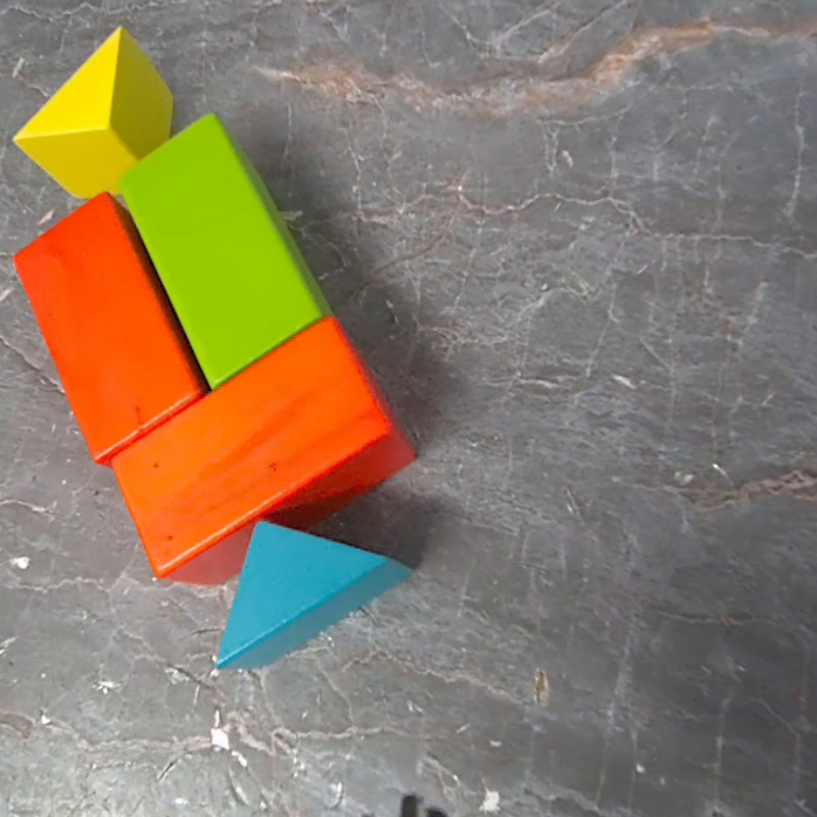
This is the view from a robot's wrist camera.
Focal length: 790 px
1. I need the width of the green block at 220,246. In millimeters, please. Reply in plain English.
Roughly 31mm.
